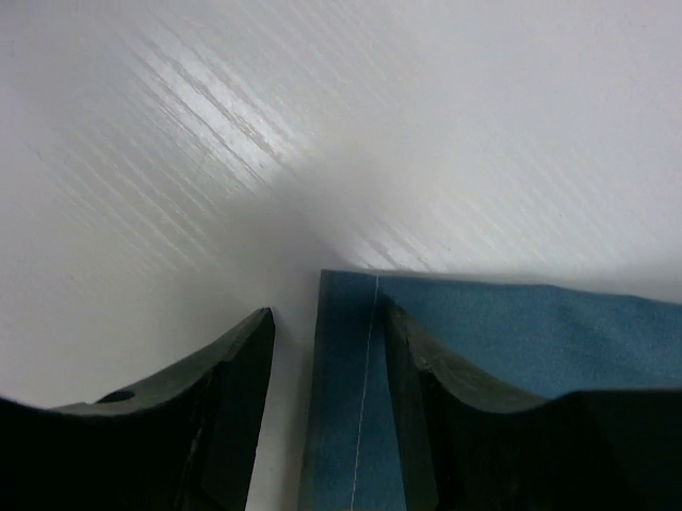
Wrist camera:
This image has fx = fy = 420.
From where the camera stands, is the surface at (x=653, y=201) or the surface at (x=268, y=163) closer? surface at (x=268, y=163)
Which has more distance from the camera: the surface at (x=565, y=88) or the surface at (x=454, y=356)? surface at (x=565, y=88)
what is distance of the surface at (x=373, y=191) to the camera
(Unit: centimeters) 14.8
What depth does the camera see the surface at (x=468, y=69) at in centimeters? 14.6
